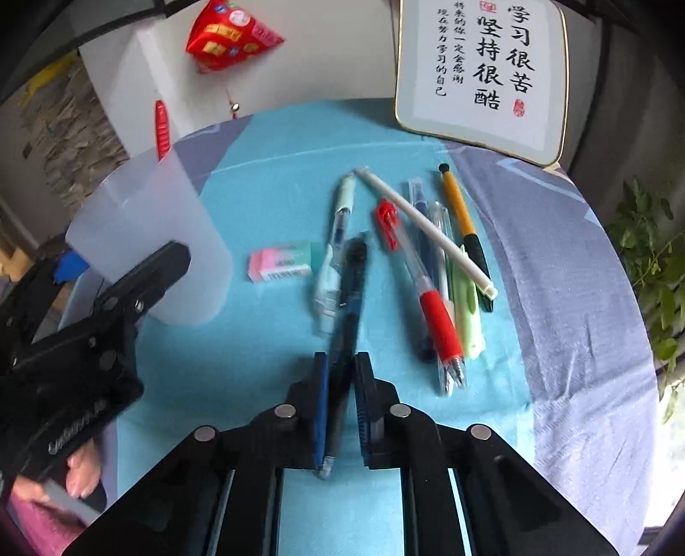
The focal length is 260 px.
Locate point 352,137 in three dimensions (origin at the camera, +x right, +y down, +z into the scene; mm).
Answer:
(13, -166, 248)

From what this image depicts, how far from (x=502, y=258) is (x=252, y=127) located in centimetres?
35.6

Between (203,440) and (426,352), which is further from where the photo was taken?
(426,352)

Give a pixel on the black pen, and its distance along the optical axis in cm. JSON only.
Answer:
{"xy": [349, 308], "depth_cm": 14.0}

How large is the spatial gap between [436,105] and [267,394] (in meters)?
0.299

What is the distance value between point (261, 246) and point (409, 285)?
10.5 centimetres

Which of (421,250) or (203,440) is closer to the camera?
(203,440)

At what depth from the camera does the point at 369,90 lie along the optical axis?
0.460 meters

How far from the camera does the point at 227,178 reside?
0.239 meters

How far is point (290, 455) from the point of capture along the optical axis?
65mm

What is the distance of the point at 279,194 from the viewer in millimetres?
208

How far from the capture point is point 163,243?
3.96 inches

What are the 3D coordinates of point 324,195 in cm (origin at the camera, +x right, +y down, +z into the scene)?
(-1.3, -7.8, 20.0)

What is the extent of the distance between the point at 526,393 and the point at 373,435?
0.094m

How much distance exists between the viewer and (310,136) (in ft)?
0.860

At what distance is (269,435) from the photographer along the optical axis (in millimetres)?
66

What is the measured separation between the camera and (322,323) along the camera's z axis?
0.470 ft

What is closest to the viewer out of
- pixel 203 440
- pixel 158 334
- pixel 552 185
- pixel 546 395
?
pixel 203 440
